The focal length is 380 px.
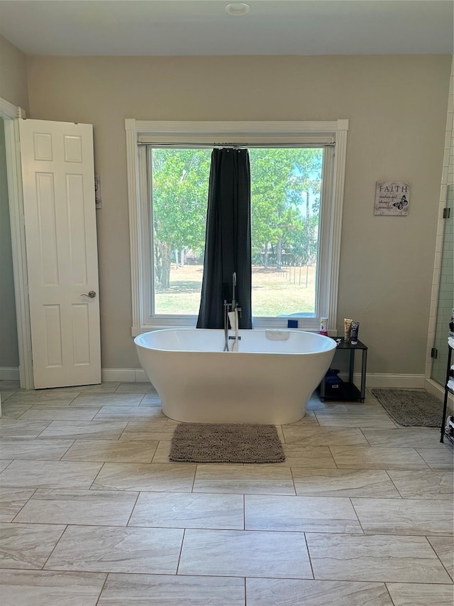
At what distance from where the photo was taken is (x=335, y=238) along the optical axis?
3.49 m

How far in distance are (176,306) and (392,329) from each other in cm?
207

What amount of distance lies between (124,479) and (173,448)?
0.38 metres

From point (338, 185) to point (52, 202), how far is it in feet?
8.27

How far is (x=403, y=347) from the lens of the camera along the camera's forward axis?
3627 millimetres

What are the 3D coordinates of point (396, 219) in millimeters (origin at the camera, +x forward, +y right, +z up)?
(3453, 1529, 747)

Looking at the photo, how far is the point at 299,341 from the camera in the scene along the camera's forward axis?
340 centimetres

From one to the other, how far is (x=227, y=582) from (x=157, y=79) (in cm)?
360

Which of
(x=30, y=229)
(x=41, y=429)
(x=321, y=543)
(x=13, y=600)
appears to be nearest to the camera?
(x=13, y=600)

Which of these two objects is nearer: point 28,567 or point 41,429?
point 28,567

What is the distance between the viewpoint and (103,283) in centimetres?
362

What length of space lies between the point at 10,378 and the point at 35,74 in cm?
278

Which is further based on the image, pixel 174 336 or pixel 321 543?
pixel 174 336

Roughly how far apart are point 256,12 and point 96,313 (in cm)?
270

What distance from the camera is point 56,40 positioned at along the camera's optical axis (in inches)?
121

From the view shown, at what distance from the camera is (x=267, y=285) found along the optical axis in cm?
370

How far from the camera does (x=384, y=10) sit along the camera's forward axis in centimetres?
263

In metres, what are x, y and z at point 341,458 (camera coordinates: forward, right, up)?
(2.46, 0.73, -1.00)

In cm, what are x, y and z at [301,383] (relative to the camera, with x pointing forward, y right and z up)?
(283, 55, -59)

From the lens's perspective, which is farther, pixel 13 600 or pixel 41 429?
pixel 41 429

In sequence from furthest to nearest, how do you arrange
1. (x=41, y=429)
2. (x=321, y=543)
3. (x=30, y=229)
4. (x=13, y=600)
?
(x=30, y=229)
(x=41, y=429)
(x=321, y=543)
(x=13, y=600)

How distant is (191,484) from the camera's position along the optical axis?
85.9 inches

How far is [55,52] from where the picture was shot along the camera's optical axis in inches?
128
